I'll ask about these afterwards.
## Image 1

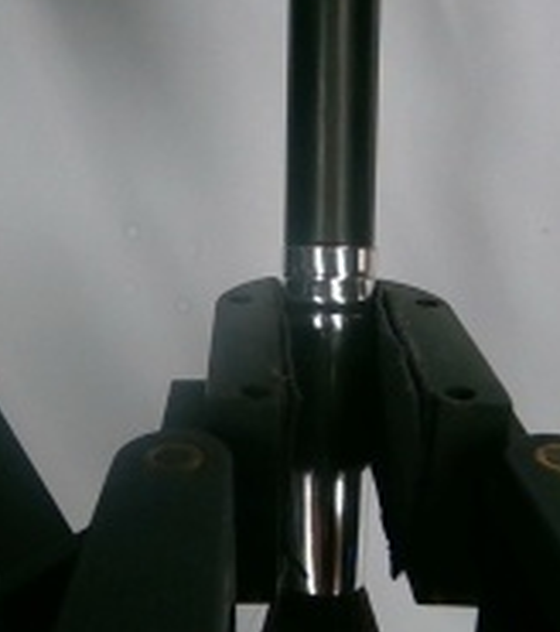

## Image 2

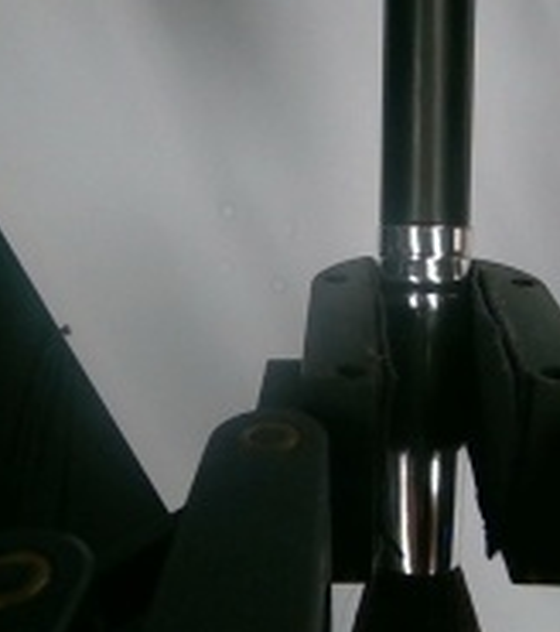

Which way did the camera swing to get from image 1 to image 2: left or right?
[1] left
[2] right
1
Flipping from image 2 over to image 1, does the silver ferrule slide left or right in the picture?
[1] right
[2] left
2
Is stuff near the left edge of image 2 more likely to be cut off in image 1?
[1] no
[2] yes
2
